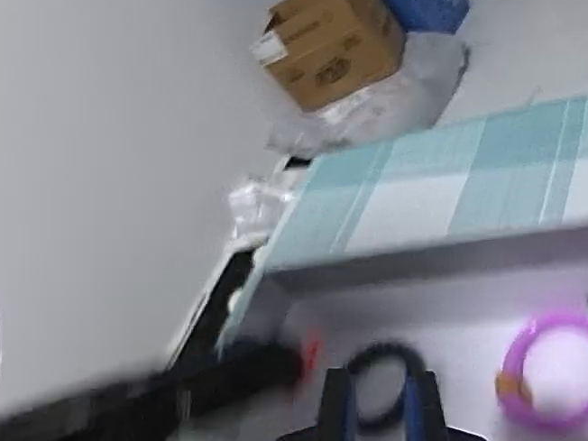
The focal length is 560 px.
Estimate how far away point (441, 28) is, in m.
1.335
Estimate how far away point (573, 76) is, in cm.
101.9
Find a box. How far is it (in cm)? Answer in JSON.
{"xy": [331, 40], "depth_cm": 110.3}
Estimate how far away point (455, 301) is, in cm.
24.6
